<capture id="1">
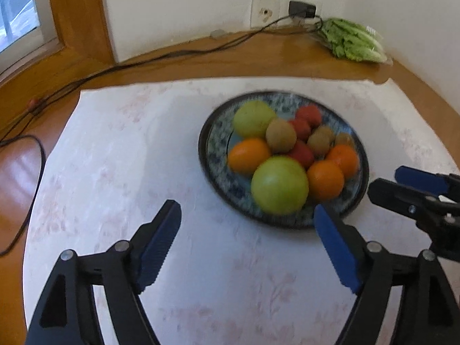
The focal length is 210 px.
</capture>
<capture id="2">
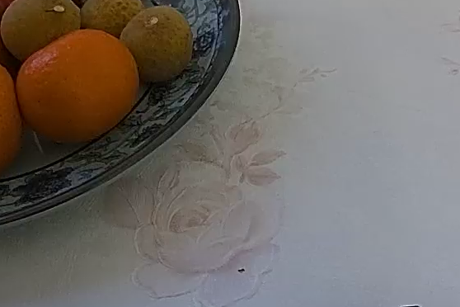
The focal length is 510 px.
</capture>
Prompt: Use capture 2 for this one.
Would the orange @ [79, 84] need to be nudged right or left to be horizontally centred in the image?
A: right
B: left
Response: A

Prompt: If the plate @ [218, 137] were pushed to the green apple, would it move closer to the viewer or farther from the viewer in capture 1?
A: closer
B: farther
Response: A

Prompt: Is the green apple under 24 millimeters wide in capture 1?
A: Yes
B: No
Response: B

